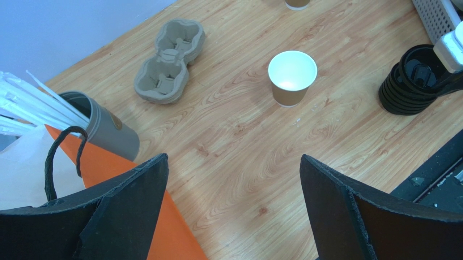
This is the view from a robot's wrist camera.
<question>Between the cup at (291, 66) and the orange bag at (174, 243), which is nearer the lens?</question>
<answer>The orange bag.</answer>
<question>Estimate the cup at (291, 66)'s real width, not how big it looks in the image.</question>
<answer>8.6 cm.</answer>
